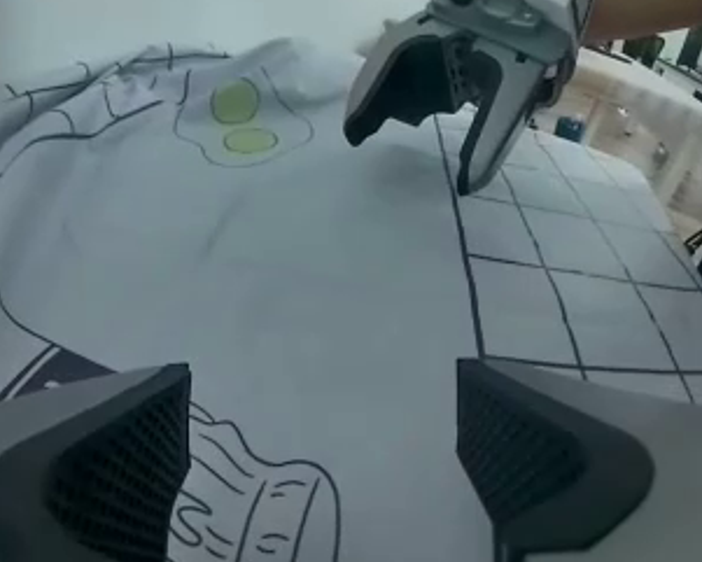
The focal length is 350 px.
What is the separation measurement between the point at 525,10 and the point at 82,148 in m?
0.331

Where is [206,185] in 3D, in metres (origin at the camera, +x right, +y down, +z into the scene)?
(-0.100, -0.063, 0.225)

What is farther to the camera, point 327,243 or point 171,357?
point 327,243

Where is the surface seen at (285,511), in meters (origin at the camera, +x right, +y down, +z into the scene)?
(-0.020, 0.077, 0.112)

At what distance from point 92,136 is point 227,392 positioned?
24.2 centimetres

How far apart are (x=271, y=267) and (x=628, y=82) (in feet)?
3.469

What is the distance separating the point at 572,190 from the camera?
0.936ft

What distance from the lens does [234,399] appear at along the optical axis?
0.134 m

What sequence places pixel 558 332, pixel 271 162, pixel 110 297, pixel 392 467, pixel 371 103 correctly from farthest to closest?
pixel 271 162 > pixel 371 103 > pixel 558 332 > pixel 110 297 > pixel 392 467

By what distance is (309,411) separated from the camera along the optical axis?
137 millimetres

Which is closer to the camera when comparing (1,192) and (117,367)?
(117,367)

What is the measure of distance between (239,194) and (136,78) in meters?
0.225

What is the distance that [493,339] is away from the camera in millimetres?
174

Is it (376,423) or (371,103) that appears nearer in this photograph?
(376,423)

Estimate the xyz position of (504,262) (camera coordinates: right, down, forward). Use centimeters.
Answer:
(9.6, -0.9, 21.4)

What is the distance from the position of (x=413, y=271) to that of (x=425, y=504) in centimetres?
11.7

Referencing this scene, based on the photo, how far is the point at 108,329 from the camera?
0.139 m

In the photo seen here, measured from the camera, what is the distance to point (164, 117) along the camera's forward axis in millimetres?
273

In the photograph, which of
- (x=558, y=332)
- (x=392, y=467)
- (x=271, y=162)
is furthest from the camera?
(x=271, y=162)

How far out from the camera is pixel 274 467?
121mm

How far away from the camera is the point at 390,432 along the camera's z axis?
5.34 inches

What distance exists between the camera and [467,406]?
0.301 feet

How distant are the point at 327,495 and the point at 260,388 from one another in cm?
4.7
